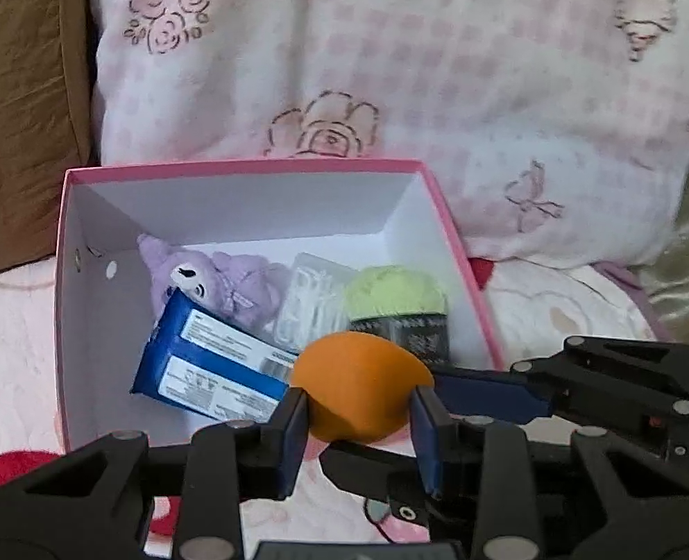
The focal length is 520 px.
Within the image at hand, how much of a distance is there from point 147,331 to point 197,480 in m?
0.344

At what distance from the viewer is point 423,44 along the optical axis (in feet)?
1.259

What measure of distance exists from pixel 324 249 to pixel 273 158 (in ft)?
0.417

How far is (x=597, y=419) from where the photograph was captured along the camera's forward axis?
16.4cm

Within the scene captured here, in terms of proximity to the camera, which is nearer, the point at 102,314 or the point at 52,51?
the point at 52,51

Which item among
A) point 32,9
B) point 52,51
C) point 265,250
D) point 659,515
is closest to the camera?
point 659,515

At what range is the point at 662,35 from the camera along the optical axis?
409 millimetres

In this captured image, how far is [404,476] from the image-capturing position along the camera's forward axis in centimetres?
13.0

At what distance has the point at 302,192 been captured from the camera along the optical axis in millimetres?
421

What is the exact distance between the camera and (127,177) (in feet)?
1.146

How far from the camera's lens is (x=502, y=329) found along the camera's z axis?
0.488 metres

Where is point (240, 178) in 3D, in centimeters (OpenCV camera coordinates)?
(-8.0, -7.7, 38.6)

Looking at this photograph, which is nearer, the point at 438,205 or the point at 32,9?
the point at 32,9

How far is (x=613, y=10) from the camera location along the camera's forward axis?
389mm

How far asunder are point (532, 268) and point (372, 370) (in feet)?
1.418

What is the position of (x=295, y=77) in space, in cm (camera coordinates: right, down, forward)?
(-3.9, -15.8, 38.2)

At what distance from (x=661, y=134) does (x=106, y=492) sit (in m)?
0.578

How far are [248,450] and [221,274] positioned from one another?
0.307 m

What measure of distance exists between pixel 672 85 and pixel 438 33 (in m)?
0.277

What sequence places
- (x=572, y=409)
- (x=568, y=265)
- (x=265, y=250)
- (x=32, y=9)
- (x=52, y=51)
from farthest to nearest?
1. (x=568, y=265)
2. (x=265, y=250)
3. (x=52, y=51)
4. (x=32, y=9)
5. (x=572, y=409)

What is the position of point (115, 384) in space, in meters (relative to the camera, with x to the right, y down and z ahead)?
(-0.176, 0.080, 0.367)

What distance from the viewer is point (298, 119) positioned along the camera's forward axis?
1.333 feet

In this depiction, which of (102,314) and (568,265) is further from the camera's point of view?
(568,265)
